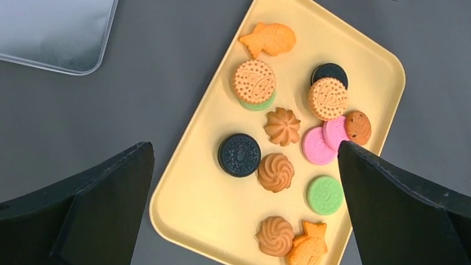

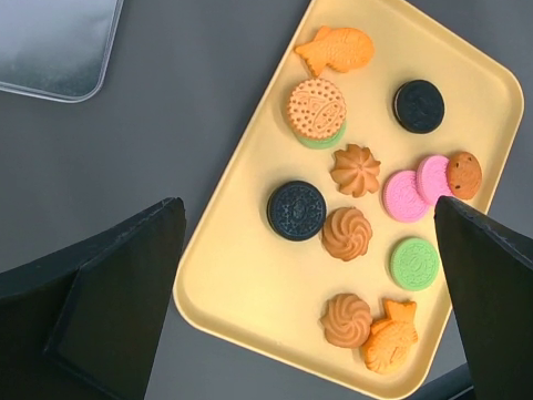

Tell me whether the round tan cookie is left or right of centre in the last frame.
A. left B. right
B
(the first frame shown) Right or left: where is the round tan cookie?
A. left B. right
B
